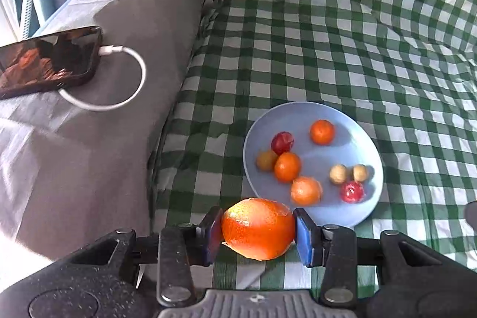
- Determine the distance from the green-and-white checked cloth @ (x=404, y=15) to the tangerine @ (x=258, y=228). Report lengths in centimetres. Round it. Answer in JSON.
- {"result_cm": 69}
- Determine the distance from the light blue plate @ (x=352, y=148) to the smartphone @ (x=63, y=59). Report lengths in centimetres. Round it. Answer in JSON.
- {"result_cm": 39}
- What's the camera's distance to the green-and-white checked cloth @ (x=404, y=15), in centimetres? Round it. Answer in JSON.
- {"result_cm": 57}
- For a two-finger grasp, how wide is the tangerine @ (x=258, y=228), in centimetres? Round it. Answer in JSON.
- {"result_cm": 3}
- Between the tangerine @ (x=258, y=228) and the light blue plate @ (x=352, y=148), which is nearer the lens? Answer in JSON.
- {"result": "tangerine"}
